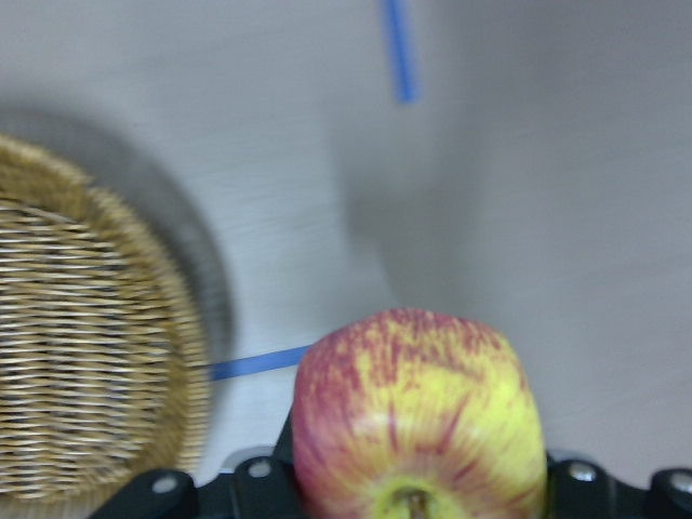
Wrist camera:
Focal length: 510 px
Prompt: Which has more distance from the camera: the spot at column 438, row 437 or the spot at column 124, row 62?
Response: the spot at column 124, row 62

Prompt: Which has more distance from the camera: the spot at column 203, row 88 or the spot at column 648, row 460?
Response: the spot at column 648, row 460

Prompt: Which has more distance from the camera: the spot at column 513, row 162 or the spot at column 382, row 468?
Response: the spot at column 513, row 162

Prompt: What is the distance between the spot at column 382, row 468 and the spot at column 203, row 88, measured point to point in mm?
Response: 222 mm

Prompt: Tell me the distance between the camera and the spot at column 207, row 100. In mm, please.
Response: 263 mm

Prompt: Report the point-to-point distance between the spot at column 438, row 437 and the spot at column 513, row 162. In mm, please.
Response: 198 mm

